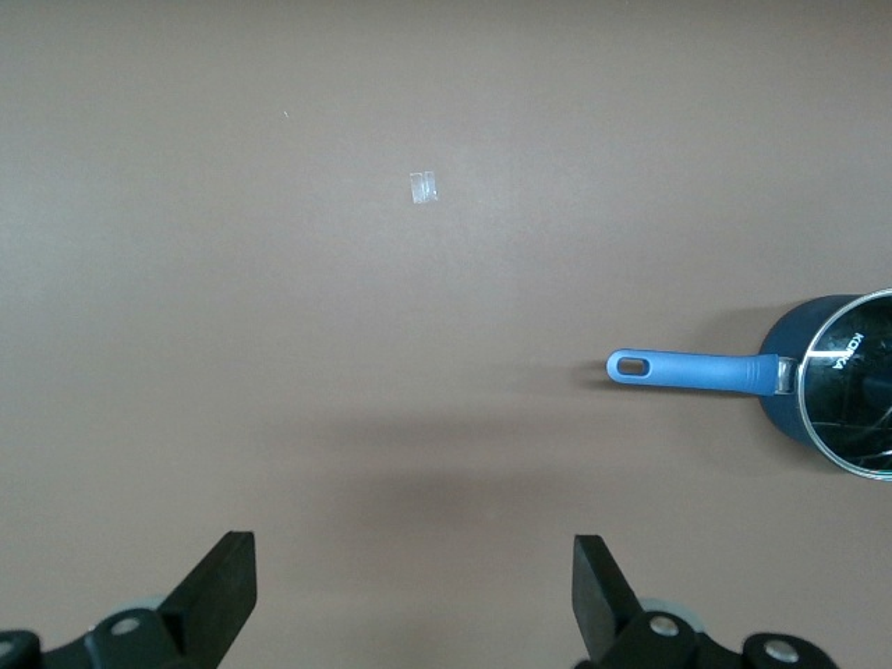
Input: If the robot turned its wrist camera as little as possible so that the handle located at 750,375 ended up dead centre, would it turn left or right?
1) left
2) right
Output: 2)
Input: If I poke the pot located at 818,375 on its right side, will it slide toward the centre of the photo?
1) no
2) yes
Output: 2)
